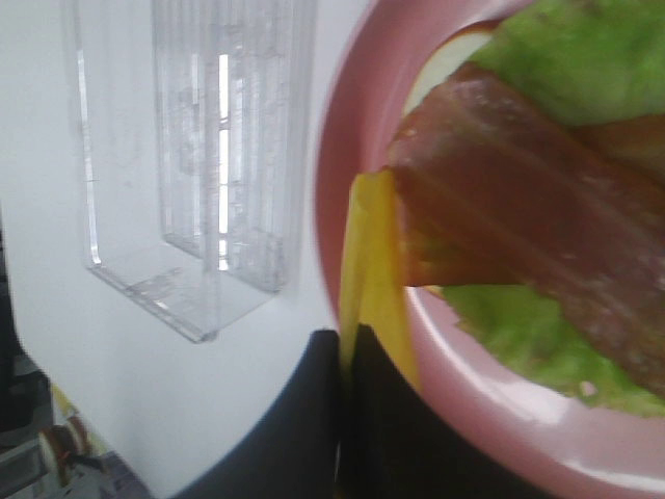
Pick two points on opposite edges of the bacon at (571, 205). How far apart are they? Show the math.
True span: about 4.3 cm
Opposite edges: (518, 278), (605, 161)
Apparent span = sqrt((605 - 518)^2 + (278 - 161)^2) = 146 px
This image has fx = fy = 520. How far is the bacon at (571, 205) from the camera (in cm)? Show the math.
Distance from the camera = focal length * true span / apparent span = 520 * 4.3 / 146 = 15.3 cm
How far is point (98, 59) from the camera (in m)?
0.35
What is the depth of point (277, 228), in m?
0.28
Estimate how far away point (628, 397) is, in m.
0.14
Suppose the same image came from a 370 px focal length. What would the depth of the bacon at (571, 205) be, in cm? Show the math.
Distance from the camera = focal length * true span / apparent span = 370 * 4.3 / 146 = 10.9 cm
